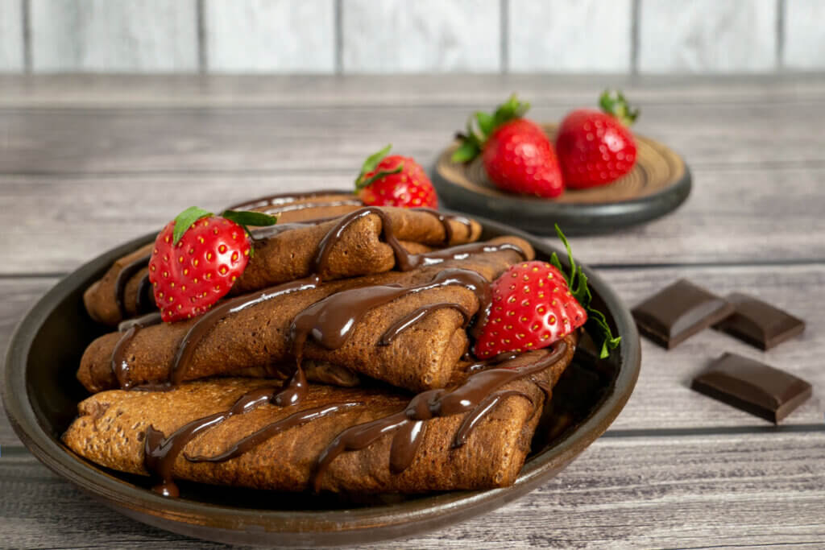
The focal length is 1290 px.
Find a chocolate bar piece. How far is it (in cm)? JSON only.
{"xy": [752, 386], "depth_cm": 43.3}
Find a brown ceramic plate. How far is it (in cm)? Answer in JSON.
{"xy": [574, 206], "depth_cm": 54.4}
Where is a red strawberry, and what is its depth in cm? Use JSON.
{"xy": [541, 308], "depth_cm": 39.9}
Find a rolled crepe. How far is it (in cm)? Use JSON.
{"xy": [306, 443], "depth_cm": 36.4}
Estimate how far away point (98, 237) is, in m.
0.566
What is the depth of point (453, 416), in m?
0.360
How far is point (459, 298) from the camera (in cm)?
39.2
